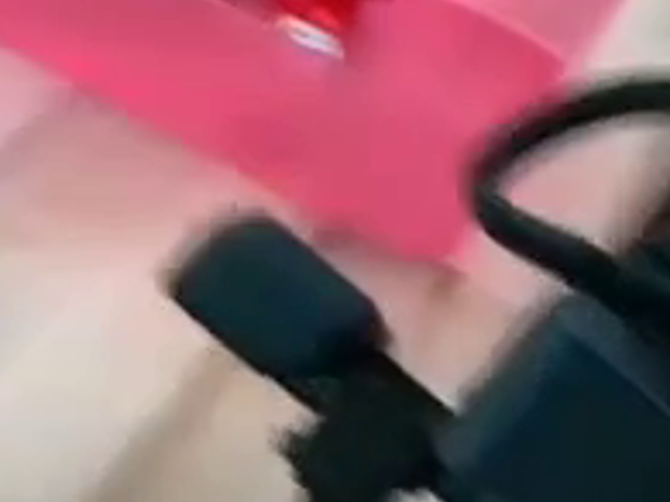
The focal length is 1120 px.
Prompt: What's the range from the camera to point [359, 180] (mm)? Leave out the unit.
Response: 387

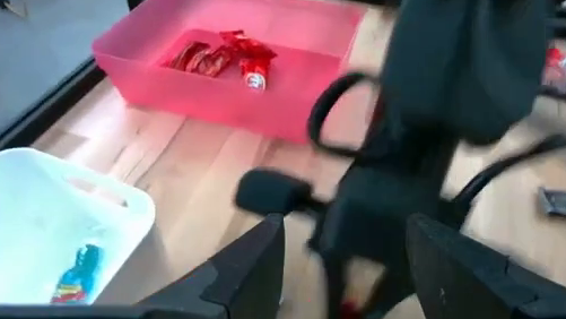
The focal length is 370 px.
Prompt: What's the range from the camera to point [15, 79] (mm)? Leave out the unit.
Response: 1847

